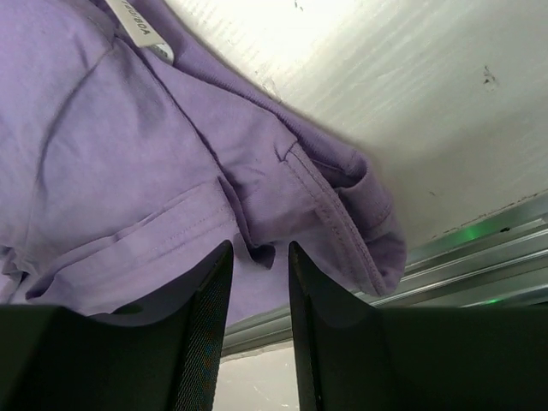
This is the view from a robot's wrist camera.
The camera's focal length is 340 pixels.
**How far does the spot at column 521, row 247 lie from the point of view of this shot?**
About 14 centimetres

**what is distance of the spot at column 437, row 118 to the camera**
About 12 centimetres

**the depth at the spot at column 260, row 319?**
About 22 centimetres

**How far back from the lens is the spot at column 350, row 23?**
About 11 centimetres

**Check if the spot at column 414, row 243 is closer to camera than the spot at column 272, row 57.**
Nope

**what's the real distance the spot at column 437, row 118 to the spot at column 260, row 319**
About 16 centimetres

